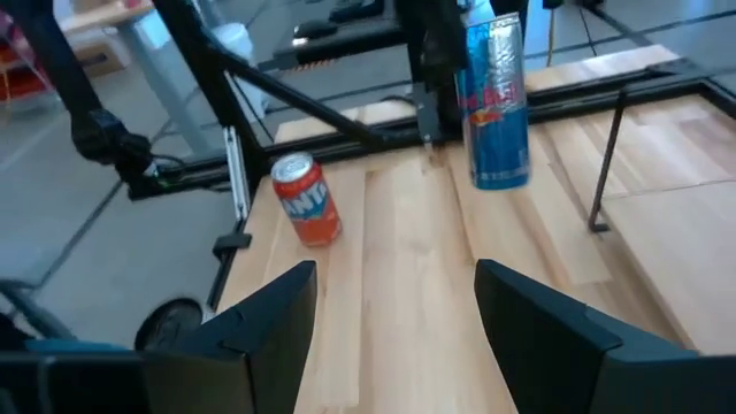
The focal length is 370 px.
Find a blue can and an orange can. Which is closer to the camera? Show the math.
Blue can: at (495, 105), depth ≈ 29.3 cm
Orange can: at (308, 199), depth ≈ 46.2 cm
Comparison: 29.3 < 46.2
Answer: blue can
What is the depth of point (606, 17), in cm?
274.4
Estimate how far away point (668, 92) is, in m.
0.573
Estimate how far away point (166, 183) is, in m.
0.729
